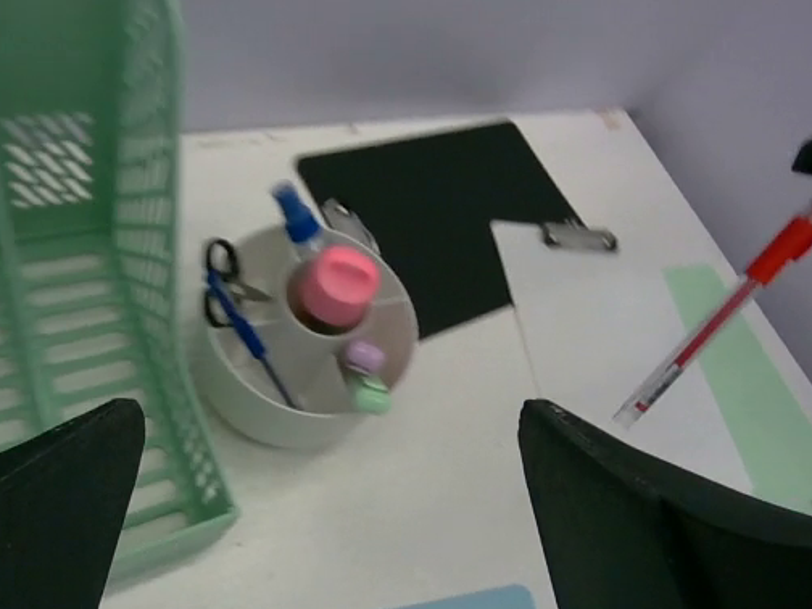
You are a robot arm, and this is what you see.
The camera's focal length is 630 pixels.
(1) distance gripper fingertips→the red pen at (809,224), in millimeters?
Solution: 216
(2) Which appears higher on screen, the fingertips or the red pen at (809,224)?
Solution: the red pen at (809,224)
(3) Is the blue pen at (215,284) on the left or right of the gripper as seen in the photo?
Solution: left
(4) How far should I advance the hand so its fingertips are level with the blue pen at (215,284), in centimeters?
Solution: 18.0
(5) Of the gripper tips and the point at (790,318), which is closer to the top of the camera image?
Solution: the point at (790,318)
